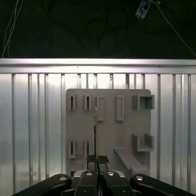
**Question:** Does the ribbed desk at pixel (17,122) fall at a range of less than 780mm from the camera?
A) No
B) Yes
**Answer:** B

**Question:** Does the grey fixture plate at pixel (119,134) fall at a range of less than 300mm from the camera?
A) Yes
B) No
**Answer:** B

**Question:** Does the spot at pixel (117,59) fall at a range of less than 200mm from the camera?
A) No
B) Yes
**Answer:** A

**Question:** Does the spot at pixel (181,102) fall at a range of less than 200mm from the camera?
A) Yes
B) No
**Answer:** B

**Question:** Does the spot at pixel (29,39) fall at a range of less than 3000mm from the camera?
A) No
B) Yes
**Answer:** B

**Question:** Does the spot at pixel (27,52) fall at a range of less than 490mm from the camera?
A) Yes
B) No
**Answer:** B

